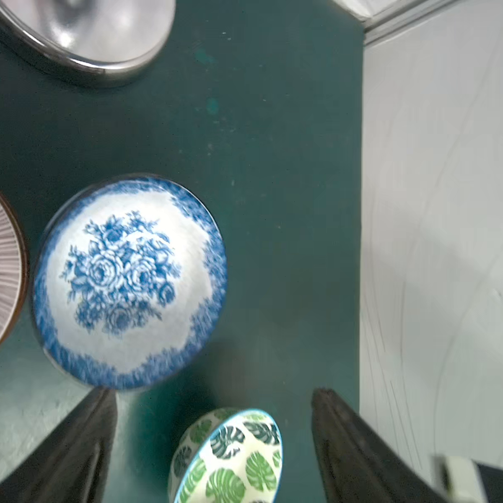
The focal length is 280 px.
Check whether the end effector's approach axis comes within 0.02 m of the blue floral bowl at <130, 273>. Answer yes or no. No
Distance the end effector must still advance to draw level with the sprig-patterned bowl at <228, 455>? Answer in m. 0.080
vertical distance from gripper axis to the sprig-patterned bowl at <228, 455> (end-effector frame)? Answer in m. Positive means down. +0.177
How far ahead of the fingertips is the blue floral bowl at <130, 273>, measured along the gripper's pointing direction? Answer in m. 0.084
